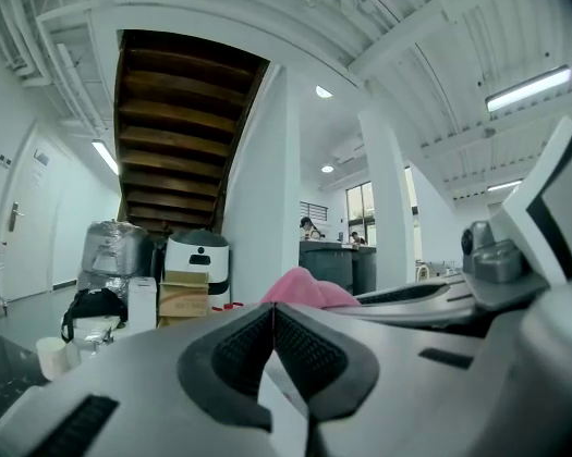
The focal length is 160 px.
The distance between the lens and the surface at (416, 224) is 541 cm.
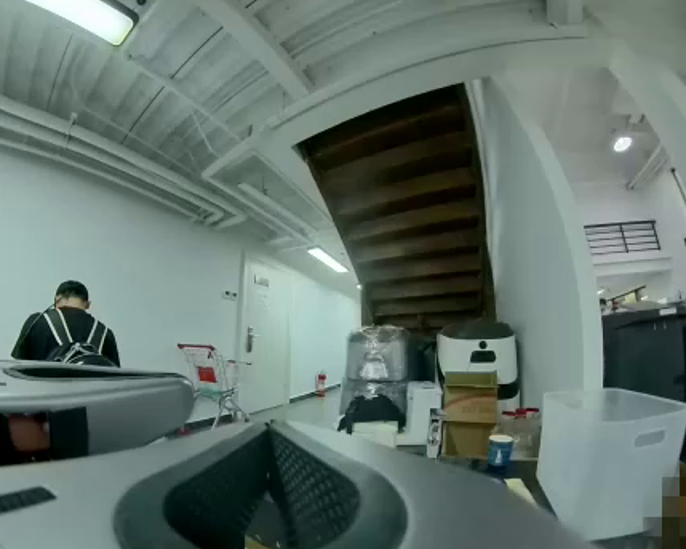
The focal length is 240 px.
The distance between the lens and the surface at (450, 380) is 149 cm.
